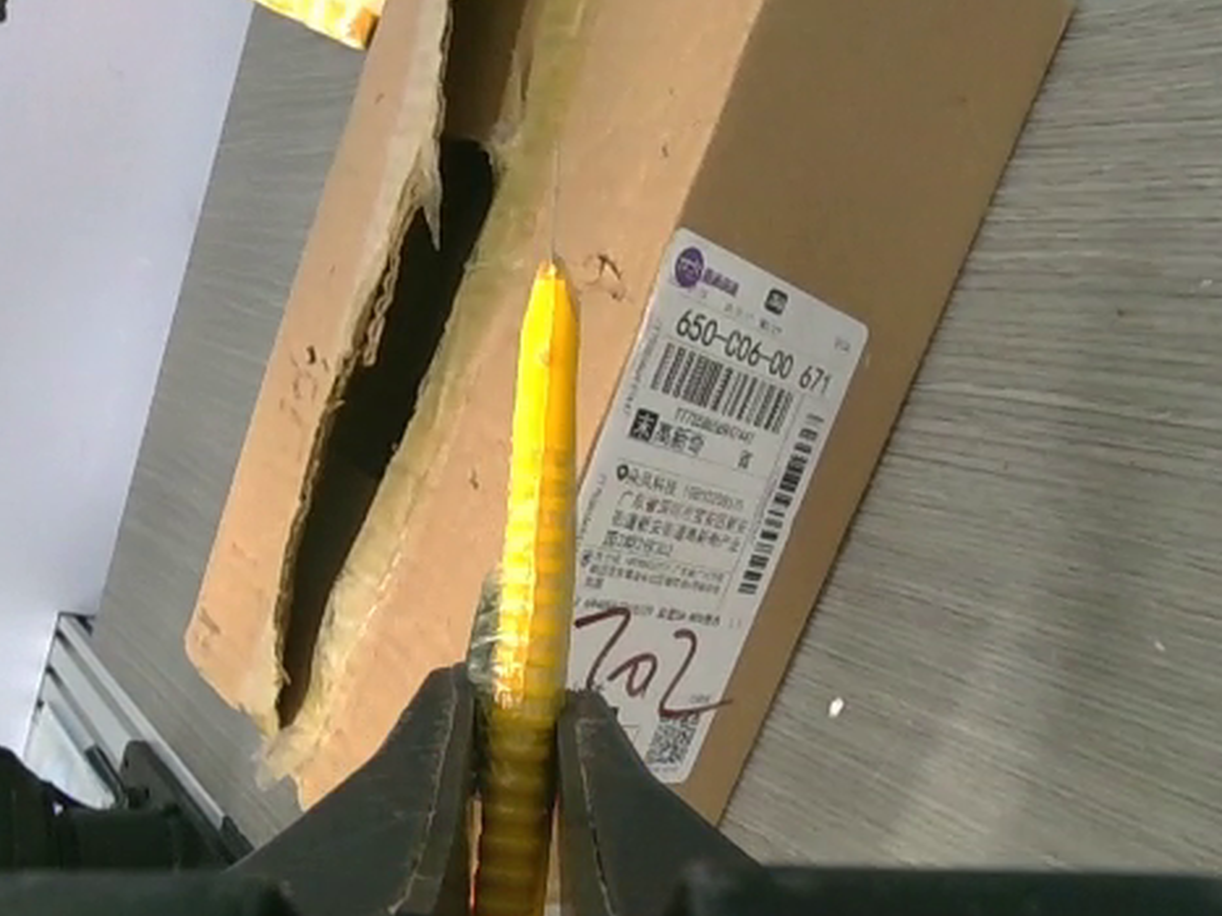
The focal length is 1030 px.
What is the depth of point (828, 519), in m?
0.277
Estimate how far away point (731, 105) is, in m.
0.203
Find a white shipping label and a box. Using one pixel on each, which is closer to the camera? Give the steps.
White shipping label: pixel (739, 367), depth ≈ 23.3 cm
Box: pixel (757, 153), depth ≈ 21.1 cm
Compare the depths: 21.1 < 23.3
Closer to the camera: box
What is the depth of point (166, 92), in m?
0.721
